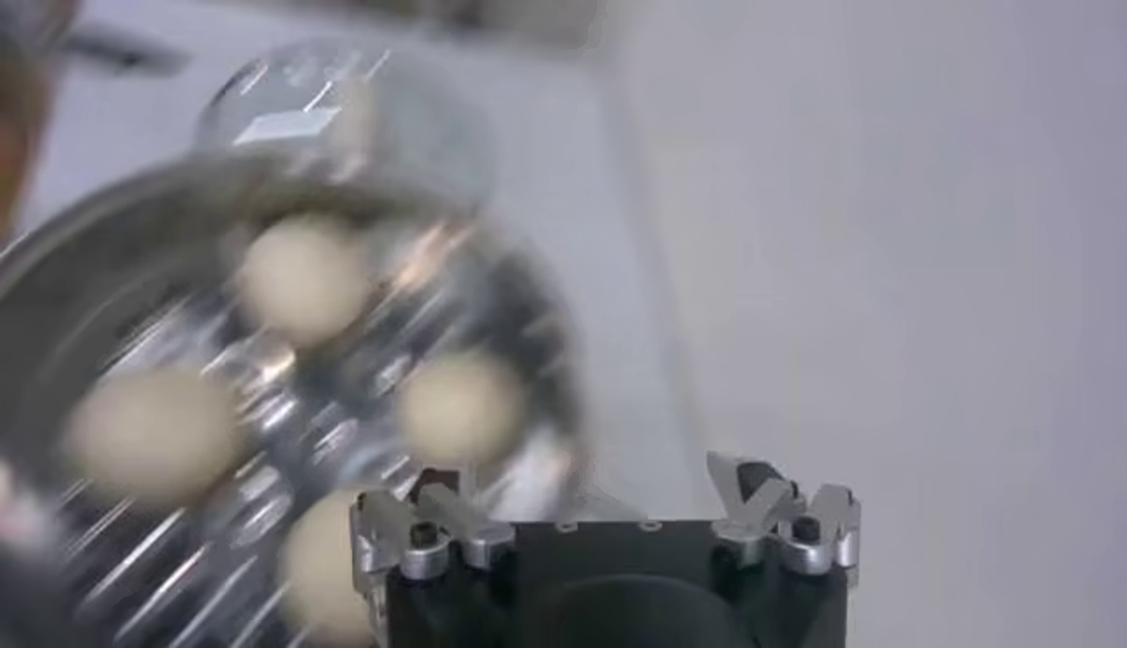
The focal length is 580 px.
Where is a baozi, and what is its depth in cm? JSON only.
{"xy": [303, 277], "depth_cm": 35.1}
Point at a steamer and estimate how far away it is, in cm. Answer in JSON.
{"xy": [71, 229], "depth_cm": 28.8}
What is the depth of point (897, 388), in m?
0.392
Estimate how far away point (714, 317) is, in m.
0.578
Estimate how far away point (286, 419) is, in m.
0.347
